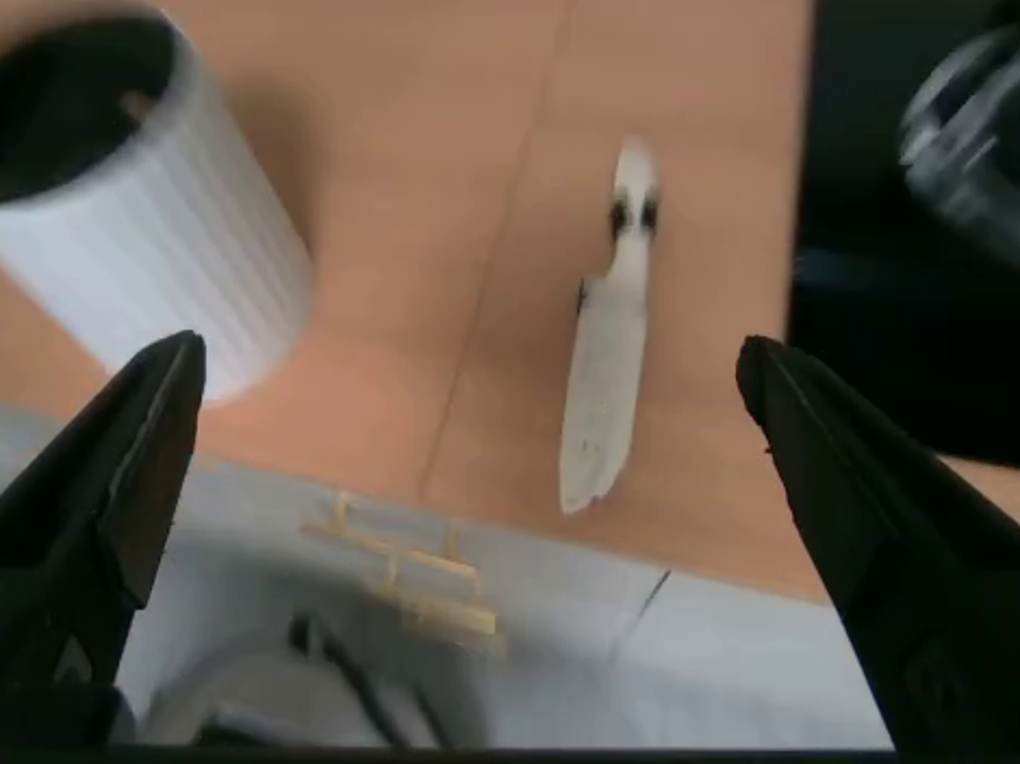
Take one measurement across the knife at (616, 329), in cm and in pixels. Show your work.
Physical size ≈ 4.5 cm
Edges: (577, 324), (646, 334)
Size in pixels = √((646 − 577)² + (334 − 324)²) = 70 px
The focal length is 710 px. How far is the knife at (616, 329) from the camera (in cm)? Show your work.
Distance = focal length × physical size ÷ size in pixels = 710 × 4.5 ÷ 70 = 45.6 cm
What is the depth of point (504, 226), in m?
0.541
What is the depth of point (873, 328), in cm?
45.6
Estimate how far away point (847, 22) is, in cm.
59.2
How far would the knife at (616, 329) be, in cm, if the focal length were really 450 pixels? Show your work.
Distance = focal length × physical size ÷ size in pixels = 450 × 4.5 ÷ 70 = 28.9 cm
